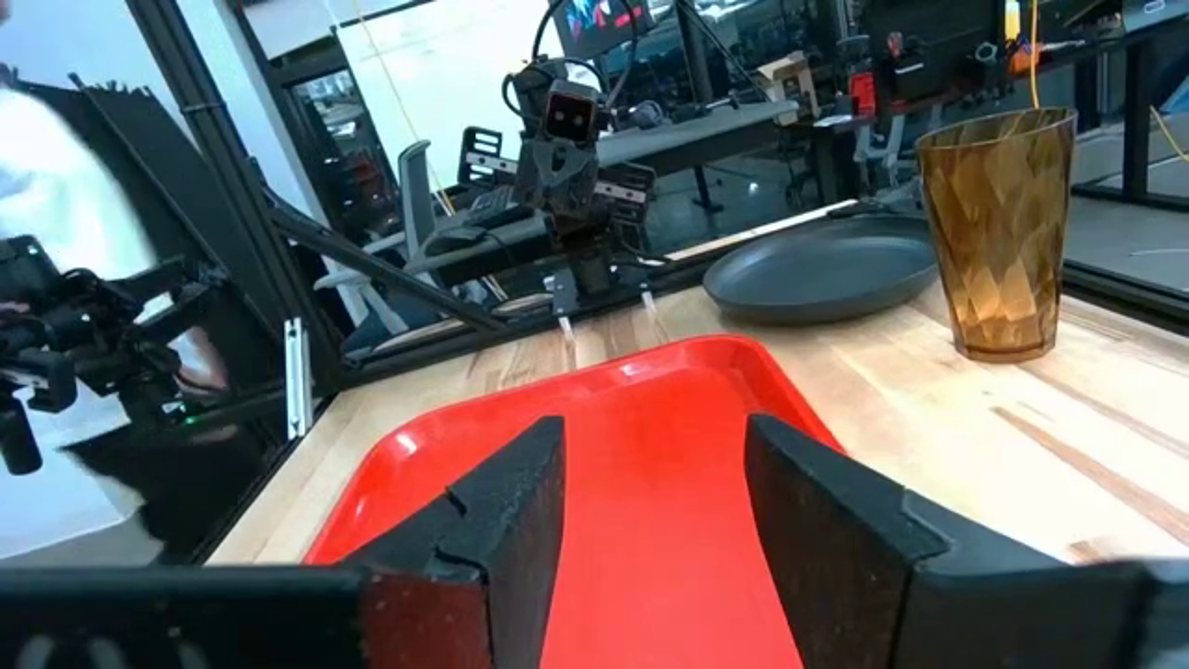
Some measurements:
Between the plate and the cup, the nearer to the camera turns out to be the cup.
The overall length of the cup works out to 17 centimetres.
